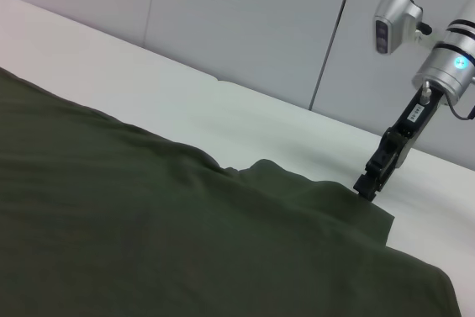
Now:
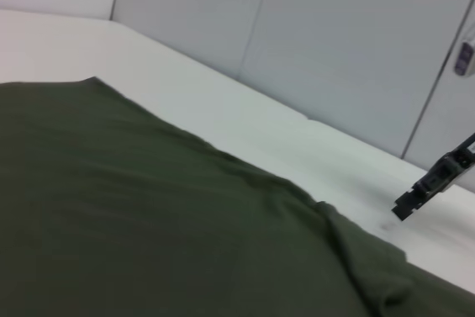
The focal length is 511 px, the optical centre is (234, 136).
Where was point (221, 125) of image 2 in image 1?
[126, 97]
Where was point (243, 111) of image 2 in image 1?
[150, 79]
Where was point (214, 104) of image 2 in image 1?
[119, 75]
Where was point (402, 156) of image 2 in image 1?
[310, 108]
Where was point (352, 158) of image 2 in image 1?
[262, 115]
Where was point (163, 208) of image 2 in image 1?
[63, 190]
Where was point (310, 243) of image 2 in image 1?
[218, 205]
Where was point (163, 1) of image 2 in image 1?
out of view
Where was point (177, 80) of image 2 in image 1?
[78, 53]
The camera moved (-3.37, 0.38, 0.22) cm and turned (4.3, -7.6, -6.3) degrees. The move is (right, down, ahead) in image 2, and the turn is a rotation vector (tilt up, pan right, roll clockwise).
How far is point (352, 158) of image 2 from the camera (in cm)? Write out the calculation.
Same point in image 1: (262, 115)
Lens distortion: small
Without the rotation = (262, 115) rotated by (-4.3, 7.6, 6.3) degrees = (331, 160)
Parallax in x = 331 - 352 = -21 px
Pixels from centre = 331 - 234 = 97 px
Depth = (focal length * move right - pixels from centre * move ahead) / parallax = (511 * (-3.37) - 97 * 0.22) / (-21) = (-1722.07 - 21.34) / (-21) = -1743.41 / (-21) = 83.0 cm
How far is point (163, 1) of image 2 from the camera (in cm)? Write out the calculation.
Same point in image 1: out of view, so can't triangulate
Estimated depth ~ 115.6 cm
